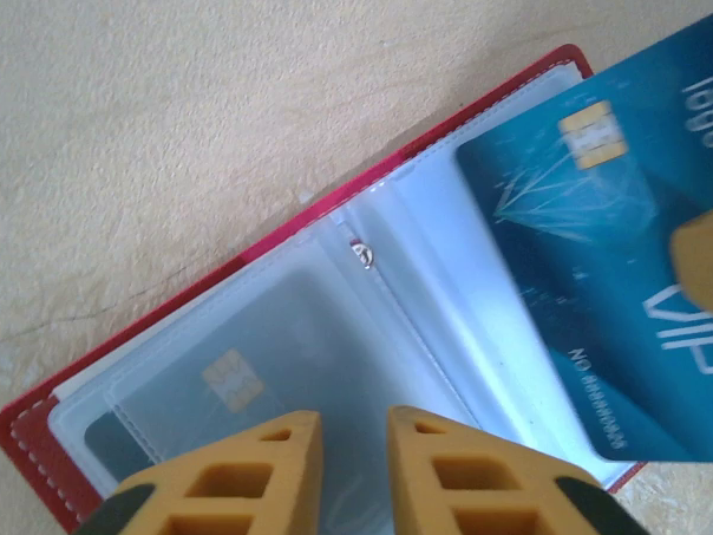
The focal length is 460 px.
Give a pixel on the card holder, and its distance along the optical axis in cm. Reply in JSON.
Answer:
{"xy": [26, 451], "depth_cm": 9.1}

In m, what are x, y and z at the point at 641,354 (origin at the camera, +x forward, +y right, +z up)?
(0.097, 0.059, -0.018)

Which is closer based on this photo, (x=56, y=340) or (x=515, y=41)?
(x=56, y=340)

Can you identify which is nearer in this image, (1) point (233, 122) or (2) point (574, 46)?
(1) point (233, 122)

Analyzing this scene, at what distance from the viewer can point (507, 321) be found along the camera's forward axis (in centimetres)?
11.0

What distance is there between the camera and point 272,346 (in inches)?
3.73

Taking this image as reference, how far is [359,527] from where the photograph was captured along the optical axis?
0.10 m

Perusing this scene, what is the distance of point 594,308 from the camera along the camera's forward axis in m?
0.10

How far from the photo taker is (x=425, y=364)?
10.5 centimetres

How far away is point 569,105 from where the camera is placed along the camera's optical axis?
0.09m

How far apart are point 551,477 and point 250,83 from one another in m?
0.10

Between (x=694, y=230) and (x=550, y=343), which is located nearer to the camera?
(x=694, y=230)

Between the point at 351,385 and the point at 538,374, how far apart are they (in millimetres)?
48

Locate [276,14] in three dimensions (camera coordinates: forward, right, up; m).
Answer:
(0.105, -0.019, 0.059)

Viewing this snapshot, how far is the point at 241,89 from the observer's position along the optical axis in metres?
0.10

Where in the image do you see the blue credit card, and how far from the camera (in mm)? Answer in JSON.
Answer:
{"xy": [587, 274], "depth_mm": 97}

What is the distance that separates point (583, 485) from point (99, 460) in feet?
0.27

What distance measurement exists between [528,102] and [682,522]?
0.410 feet

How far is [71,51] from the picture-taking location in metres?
0.09
